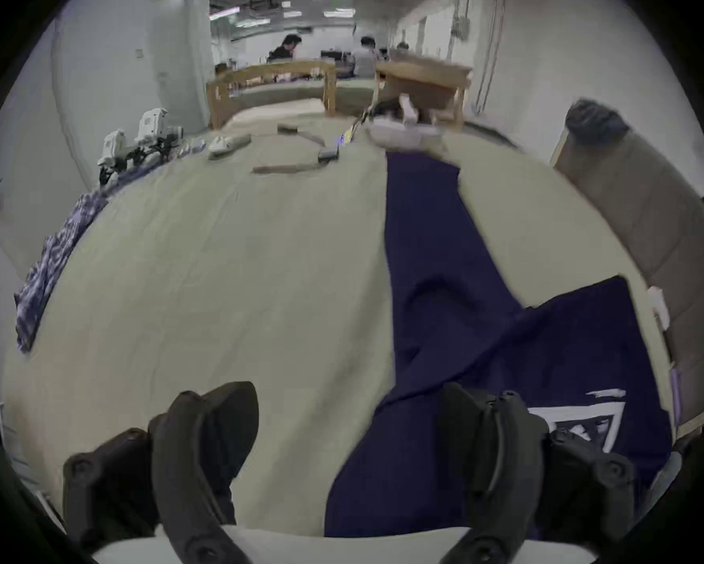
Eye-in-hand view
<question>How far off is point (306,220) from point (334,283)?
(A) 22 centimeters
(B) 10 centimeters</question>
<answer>B</answer>
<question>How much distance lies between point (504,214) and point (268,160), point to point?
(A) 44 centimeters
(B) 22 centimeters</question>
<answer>A</answer>
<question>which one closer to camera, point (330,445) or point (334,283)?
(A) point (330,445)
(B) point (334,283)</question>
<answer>A</answer>
